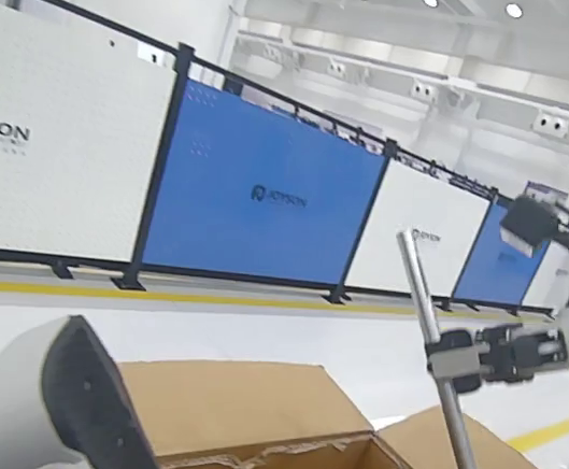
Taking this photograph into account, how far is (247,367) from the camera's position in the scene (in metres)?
0.574

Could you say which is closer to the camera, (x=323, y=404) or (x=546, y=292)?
(x=323, y=404)

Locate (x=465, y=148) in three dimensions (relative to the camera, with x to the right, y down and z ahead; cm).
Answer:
(302.1, -144.5, 864.6)

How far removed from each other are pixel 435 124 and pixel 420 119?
0.280 m

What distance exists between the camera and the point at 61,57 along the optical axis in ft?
7.562

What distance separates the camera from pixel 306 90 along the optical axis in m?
9.541

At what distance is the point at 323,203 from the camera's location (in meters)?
3.382

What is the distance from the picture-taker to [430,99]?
8662mm

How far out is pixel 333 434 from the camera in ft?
1.720

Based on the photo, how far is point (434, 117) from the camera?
874.0 cm

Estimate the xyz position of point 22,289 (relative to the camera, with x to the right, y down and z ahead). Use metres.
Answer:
(-1.139, 0.245, 2.367)

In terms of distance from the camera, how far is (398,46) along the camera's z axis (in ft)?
30.597

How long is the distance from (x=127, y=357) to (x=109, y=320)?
0.339 m

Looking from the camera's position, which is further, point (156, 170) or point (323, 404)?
point (156, 170)

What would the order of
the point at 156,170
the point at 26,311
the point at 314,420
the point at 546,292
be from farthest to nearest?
the point at 546,292 → the point at 156,170 → the point at 26,311 → the point at 314,420

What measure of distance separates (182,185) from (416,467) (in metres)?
2.448

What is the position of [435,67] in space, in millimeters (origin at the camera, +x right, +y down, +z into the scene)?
(2493, -2760, 8791)

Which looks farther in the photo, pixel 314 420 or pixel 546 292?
pixel 546 292

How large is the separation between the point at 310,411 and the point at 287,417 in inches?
1.38

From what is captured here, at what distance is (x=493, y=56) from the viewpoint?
28.630 ft

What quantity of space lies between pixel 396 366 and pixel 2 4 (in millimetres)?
2426

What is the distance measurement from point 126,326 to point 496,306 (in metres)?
3.941

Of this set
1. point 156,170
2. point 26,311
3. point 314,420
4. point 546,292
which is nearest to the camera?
point 314,420
